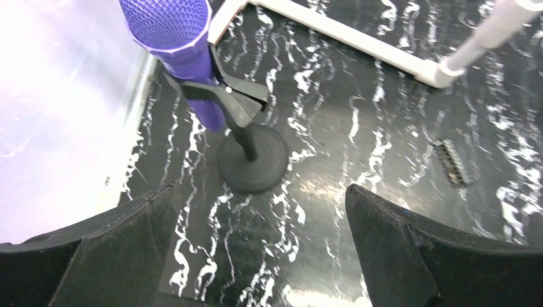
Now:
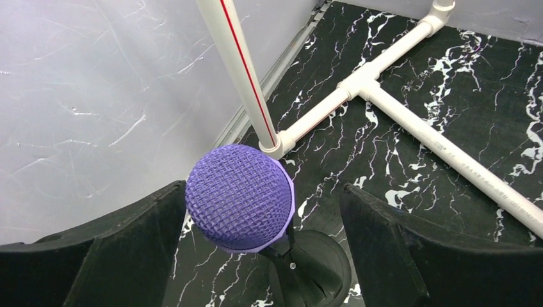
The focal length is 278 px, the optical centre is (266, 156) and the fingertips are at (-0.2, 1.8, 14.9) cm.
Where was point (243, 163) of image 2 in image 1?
out of view
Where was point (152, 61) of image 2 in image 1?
out of view
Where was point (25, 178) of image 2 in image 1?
out of view
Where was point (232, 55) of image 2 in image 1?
out of view
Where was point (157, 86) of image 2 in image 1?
[41, 21]
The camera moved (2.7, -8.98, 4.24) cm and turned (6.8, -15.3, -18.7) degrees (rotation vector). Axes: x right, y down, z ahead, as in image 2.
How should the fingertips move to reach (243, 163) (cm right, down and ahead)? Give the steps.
In image 1: out of view, so can't triangulate
Depth by eye ≈ 11.2 cm
Right of the camera = (x - centre x) * depth / focal length = (243 - 266) * 11.2 / 278 = -0.9 cm
Down from the camera = (y - centre y) * depth / focal length = (163 - 156) * 11.2 / 278 = 0.3 cm
Offset = (right, down, depth) - fingertips = (-0.9, 0.3, 11.2) - (-0.2, 1.8, 14.9) = (-0.7, -1.5, -3.7) cm
If I closed now, would that point be between the fingertips? no
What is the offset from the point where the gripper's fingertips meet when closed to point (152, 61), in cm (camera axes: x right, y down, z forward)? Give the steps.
In image 1: out of view, so can't triangulate
Depth by eye ≈ 33.0 cm
Right of the camera ≈ -13.7 cm
Down from the camera ≈ -11.4 cm
Offset = (right, down, depth) - fingertips = (-13.7, -11.4, 33.0) - (-0.2, 1.8, 14.9) = (-13.5, -13.2, 18.1) cm
If I closed now, would that point be between the fingertips? no
